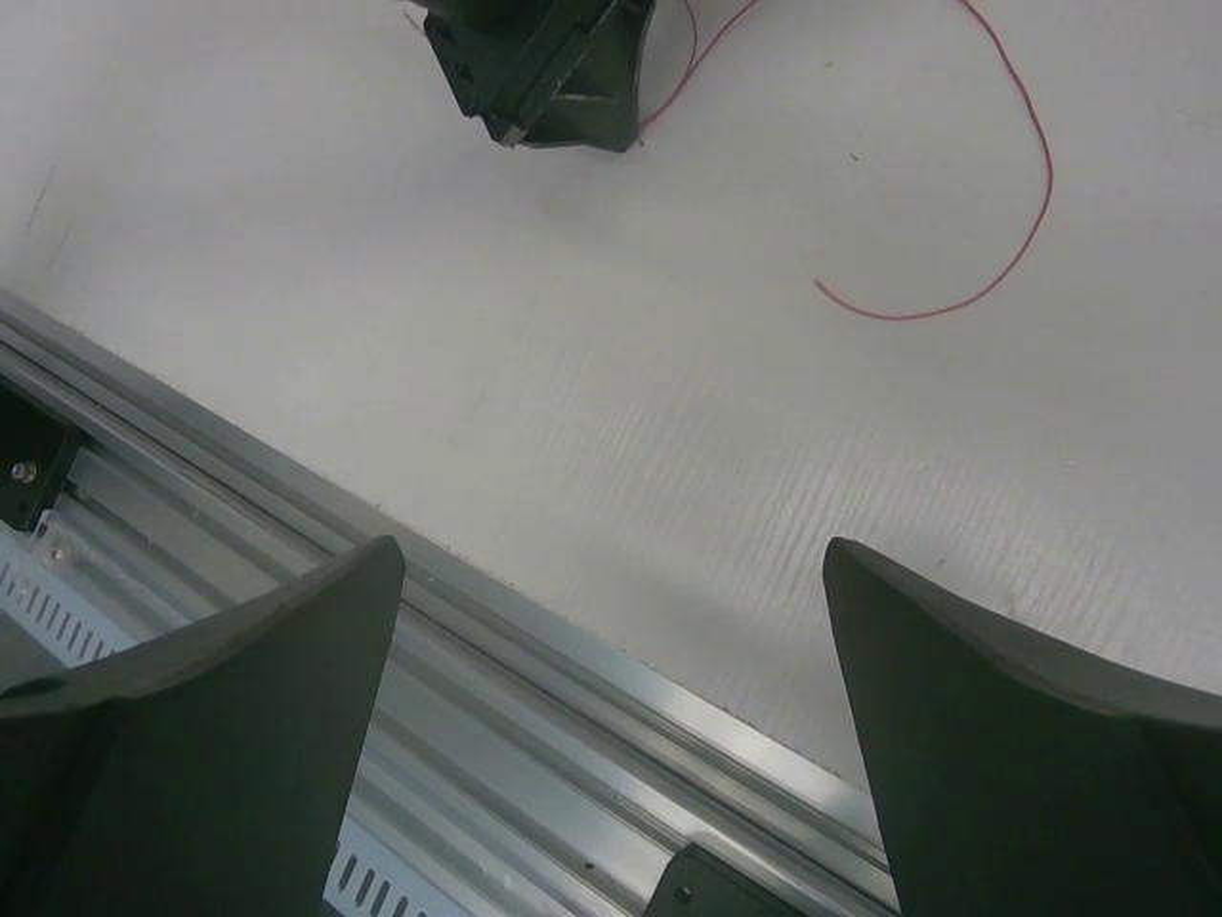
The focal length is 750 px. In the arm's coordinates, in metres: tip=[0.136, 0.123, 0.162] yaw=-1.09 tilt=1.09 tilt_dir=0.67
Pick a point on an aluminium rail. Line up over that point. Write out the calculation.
Aluminium rail: at (495, 671)
Going straight down, the gripper lands at: (747, 575)
Error right in the picture ~ -0.112 m
Error up in the picture ~ -0.040 m
Picture right, in the arm's axes = (cos(yaw), sin(yaw)) = (cos(-1.09), sin(-1.09)) = (0.462, -0.887)
Picture up, in the arm's axes = (-sin(yaw), cos(yaw)) = (0.887, 0.462)
Move = error right * picture right + error up * picture up = -0.112 * (0.462, -0.887) + (-0.040) * (0.887, 0.462) = (-0.087, 0.081) m
New position = tip + move = (0.136, 0.123) + (-0.087, 0.081) = (0.049, 0.204) m
Length of the move = sqrt((-0.087)**2 + 0.081**2) = 0.119 m
Already lined up (within 0.02 m)? 0.119 >= 0.02, so no
